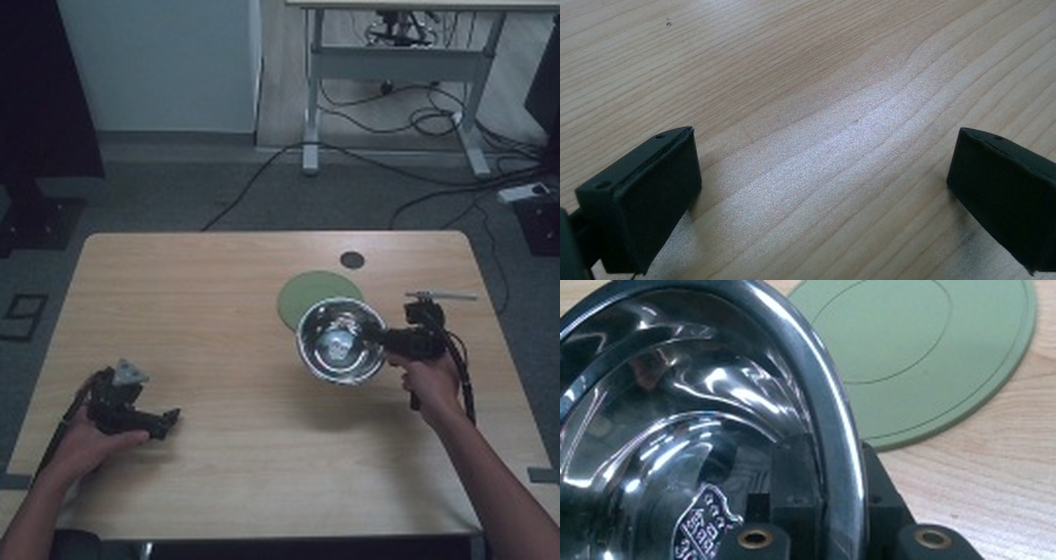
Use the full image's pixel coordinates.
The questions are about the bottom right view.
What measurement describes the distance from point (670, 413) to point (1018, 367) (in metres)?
0.158

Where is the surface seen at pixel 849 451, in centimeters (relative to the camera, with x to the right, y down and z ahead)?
(0.7, 0.5, 7.2)

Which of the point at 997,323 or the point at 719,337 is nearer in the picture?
the point at 719,337

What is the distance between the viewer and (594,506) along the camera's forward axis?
13.6 centimetres

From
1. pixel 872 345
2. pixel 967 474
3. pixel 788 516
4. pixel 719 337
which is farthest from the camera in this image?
pixel 872 345

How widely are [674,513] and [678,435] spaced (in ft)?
0.083

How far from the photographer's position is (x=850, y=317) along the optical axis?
26.3 centimetres

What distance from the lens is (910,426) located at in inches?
8.09

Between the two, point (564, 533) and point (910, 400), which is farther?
point (910, 400)

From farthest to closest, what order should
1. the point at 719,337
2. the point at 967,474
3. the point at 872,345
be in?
the point at 872,345 → the point at 967,474 → the point at 719,337

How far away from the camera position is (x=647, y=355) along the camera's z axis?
12.7cm

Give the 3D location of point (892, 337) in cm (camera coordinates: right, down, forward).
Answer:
(4.6, -4.5, 24.1)

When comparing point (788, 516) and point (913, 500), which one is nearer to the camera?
point (788, 516)

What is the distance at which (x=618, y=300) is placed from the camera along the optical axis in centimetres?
10.9

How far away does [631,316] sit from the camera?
113 millimetres

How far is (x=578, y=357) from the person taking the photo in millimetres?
124

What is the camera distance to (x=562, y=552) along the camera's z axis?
0.129 meters

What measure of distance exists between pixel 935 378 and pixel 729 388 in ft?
0.410

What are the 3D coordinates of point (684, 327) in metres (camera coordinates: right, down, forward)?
(-0.033, -0.025, 0.114)

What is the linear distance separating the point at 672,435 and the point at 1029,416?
0.489ft

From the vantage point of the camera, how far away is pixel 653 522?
13.2cm

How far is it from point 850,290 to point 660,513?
19.8 centimetres

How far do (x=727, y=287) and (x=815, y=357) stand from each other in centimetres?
2.9
